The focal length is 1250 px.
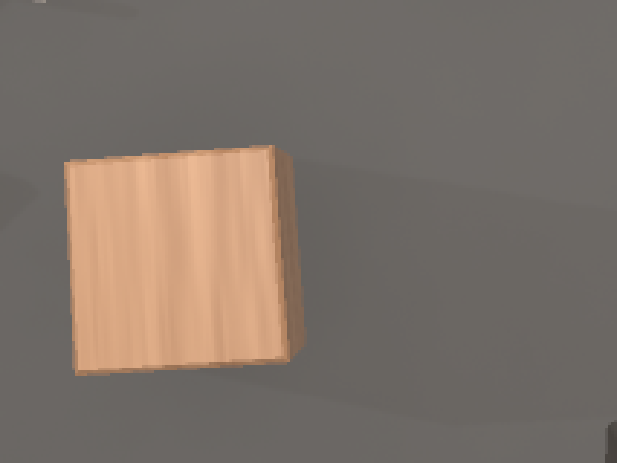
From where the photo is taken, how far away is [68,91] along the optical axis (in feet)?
1.140

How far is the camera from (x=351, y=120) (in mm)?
341

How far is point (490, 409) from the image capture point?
33.8 centimetres

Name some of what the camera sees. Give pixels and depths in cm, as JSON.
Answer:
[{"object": "block", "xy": [183, 261], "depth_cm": 29.3}]

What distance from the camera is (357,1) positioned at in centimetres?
34.1

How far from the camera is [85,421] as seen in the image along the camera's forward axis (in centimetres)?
34.7
